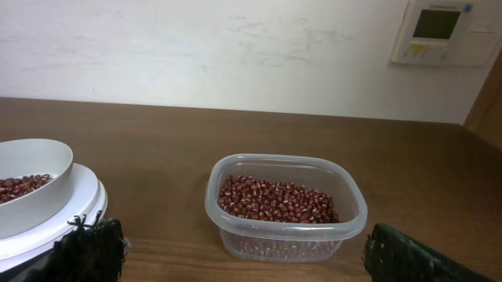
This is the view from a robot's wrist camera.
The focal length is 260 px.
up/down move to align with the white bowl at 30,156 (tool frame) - 67 millimeters down
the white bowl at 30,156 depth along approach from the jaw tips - 186 millimeters
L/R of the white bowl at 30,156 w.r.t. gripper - left
